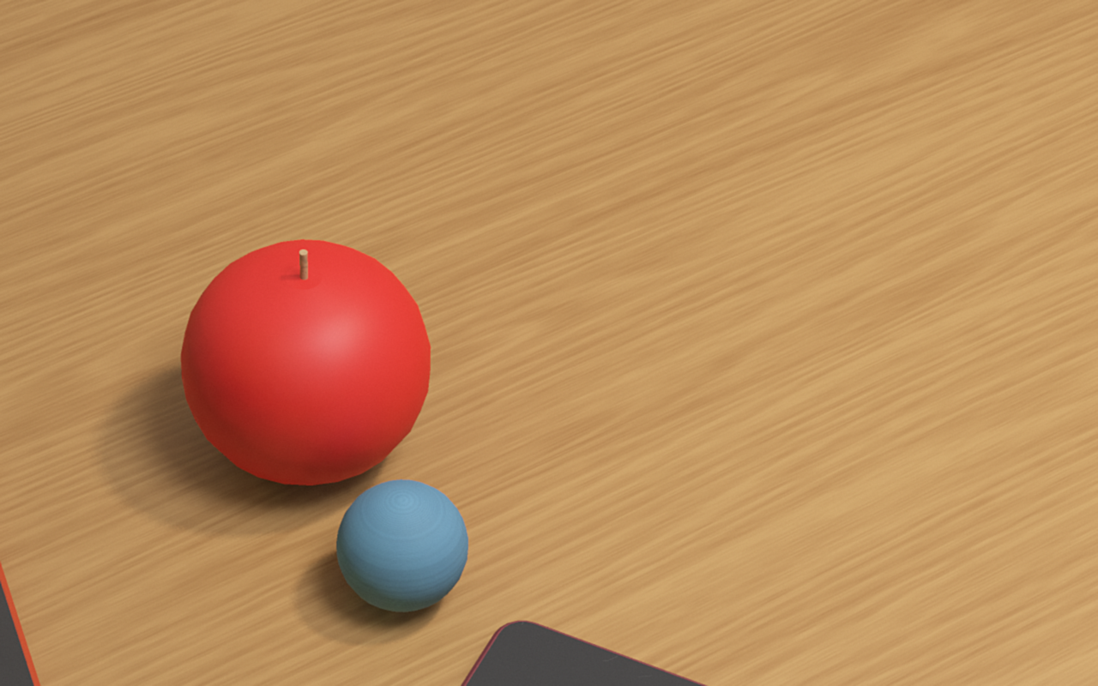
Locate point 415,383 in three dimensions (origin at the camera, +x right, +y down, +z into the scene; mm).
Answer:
(-41, 12, 1010)

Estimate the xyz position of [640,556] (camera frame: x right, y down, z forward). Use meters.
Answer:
(0.028, 0.066, 1.020)

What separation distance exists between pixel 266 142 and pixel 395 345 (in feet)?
0.59

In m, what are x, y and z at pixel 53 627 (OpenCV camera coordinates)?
(-0.149, 0.086, 0.991)

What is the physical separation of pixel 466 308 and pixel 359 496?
0.419 feet

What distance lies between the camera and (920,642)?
3.273 feet

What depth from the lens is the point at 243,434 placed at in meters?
1.00

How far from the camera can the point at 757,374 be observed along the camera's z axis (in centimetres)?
108.1

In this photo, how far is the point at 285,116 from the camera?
1.17 m

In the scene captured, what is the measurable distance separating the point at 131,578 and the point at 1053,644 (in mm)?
281

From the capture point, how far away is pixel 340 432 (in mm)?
997

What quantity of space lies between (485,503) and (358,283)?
84 millimetres

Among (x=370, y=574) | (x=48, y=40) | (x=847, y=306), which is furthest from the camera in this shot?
(x=48, y=40)

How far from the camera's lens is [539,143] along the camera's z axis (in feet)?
3.81

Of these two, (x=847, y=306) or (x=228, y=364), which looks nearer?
(x=228, y=364)

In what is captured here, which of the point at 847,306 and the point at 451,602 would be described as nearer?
the point at 451,602

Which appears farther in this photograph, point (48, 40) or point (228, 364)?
point (48, 40)

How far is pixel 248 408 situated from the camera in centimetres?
99.4

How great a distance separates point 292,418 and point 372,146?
19.1 cm

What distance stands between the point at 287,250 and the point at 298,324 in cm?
3.2

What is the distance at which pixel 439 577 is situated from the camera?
97.9 centimetres

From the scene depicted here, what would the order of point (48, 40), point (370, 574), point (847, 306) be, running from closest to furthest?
1. point (370, 574)
2. point (847, 306)
3. point (48, 40)

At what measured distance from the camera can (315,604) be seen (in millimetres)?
1001
